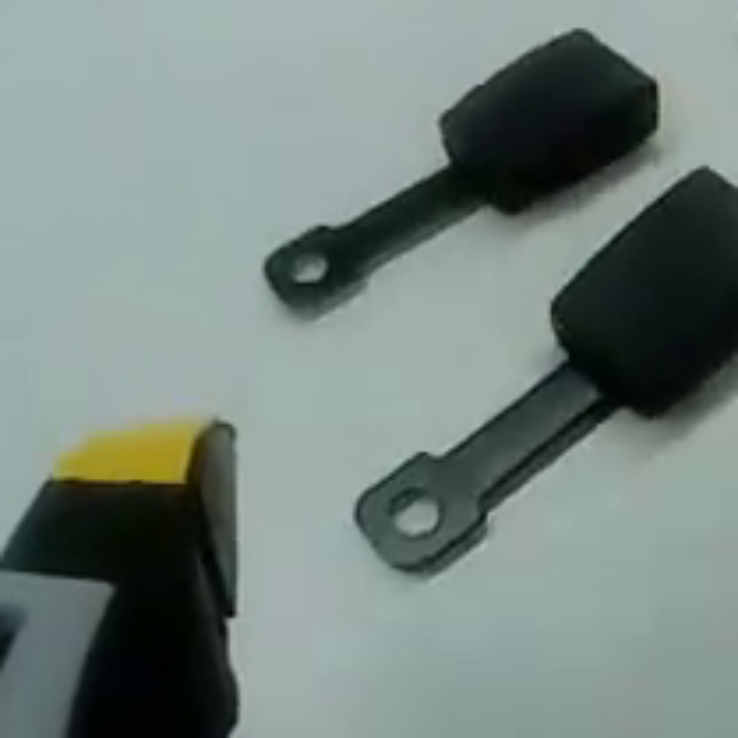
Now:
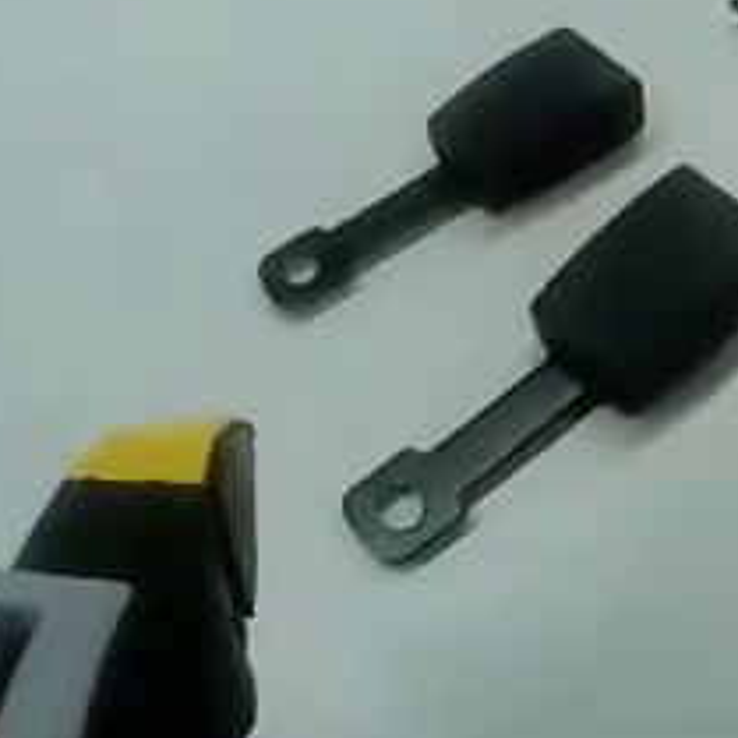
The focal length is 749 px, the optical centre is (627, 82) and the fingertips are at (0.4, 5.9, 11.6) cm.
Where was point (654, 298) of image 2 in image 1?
[673, 301]
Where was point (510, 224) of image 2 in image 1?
[523, 224]
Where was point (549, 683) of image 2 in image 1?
[565, 694]
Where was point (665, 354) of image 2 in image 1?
[684, 358]
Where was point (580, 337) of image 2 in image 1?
[598, 339]
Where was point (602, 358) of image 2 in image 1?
[620, 361]
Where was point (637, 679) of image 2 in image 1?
[655, 689]
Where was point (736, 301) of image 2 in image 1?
out of view
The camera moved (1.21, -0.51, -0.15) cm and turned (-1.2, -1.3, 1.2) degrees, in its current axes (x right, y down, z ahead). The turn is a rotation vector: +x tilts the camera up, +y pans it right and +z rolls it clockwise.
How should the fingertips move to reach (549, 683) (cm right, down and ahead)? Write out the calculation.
Same point in image 1: (565, 694)
Lens distortion: too large to triangulate
Depth by eye ≈ 14.3 cm
Right of the camera ≈ -2.0 cm
Down from the camera ≈ 15.1 cm
Offset = (right, down, depth) - fingertips = (-2.0, 15.1, 14.3) - (0.4, 5.9, 11.6) = (-2.4, 9.2, 2.7) cm
Between the fingers? no
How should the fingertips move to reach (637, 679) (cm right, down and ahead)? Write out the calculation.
Same point in image 1: (655, 689)
Lens distortion: too large to triangulate
Depth by eye ≈ 14.5 cm
Right of the camera ≈ 0.3 cm
Down from the camera ≈ 15.1 cm
Offset = (right, down, depth) - fingertips = (0.3, 15.1, 14.5) - (0.4, 5.9, 11.6) = (-0.1, 9.2, 2.9) cm
Between the fingers? no
